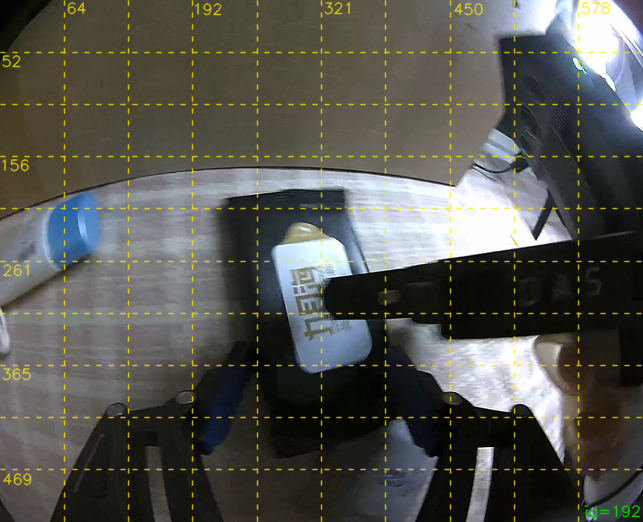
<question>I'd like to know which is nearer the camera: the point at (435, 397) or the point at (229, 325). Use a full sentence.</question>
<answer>Depth-wise, of the point at (435, 397) and the point at (229, 325), the nearer is the point at (435, 397).</answer>
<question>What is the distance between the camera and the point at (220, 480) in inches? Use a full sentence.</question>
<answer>The z-distance from the camera to the point at (220, 480) is 3.1 inches.</answer>
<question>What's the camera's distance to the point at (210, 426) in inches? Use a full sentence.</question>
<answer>As far as I can tell, the point at (210, 426) is 2.4 inches from the camera.</answer>
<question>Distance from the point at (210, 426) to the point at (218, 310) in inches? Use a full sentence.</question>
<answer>The point at (218, 310) and the point at (210, 426) sit about 2.7 inches from each other.</answer>
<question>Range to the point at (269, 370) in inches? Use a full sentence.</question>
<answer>The camera sees the point at (269, 370) at a depth of 4.0 inches.</answer>
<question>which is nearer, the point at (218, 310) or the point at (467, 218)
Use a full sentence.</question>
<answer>In the comparison between the point at (218, 310) and the point at (467, 218), the closer to the camera is the point at (218, 310).</answer>
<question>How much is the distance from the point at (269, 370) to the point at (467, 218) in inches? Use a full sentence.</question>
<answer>The distance separating the point at (269, 370) and the point at (467, 218) is roughly 8.7 inches.</answer>
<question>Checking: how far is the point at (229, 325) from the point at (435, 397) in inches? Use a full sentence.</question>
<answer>The point at (229, 325) and the point at (435, 397) are 3.9 inches apart.</answer>
